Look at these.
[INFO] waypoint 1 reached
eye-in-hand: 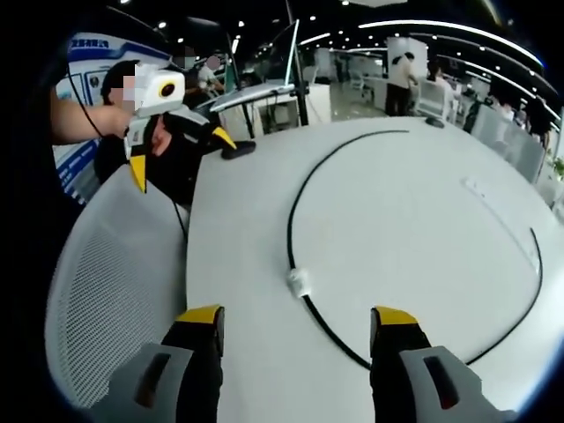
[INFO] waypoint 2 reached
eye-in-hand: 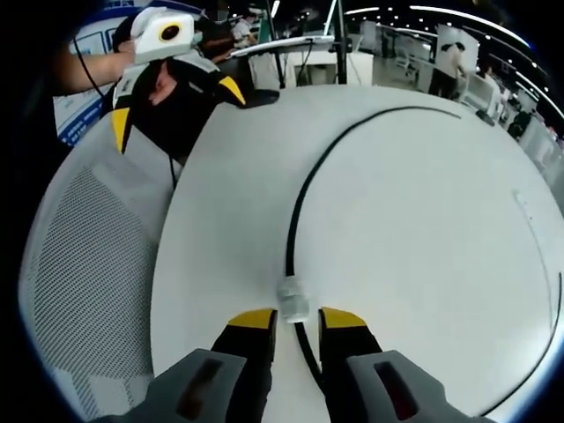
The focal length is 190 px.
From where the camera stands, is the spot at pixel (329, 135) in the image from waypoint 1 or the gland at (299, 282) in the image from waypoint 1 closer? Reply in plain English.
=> The gland at (299, 282) in the image from waypoint 1 is closer.
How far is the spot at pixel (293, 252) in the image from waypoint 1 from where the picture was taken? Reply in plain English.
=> Depth: 0.238 m.
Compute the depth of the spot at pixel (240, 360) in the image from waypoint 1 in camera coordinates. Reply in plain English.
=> 0.146 m or so.
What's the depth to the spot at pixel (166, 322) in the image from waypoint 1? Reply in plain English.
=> Somewhere near 0.177 m.
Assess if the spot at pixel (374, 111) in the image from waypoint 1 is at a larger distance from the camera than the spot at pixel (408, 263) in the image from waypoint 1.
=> yes
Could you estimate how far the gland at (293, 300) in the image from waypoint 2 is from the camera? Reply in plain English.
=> Maybe 0.116 m.
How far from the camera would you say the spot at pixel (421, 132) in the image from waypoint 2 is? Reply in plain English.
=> It's 0.250 m away.
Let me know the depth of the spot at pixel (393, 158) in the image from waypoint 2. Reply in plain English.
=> Around 0.212 m.
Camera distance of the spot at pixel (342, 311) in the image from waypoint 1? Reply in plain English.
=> Around 0.175 m.
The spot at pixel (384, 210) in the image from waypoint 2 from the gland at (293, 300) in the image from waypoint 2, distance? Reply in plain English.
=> Roughly 0.124 m in a straight line.
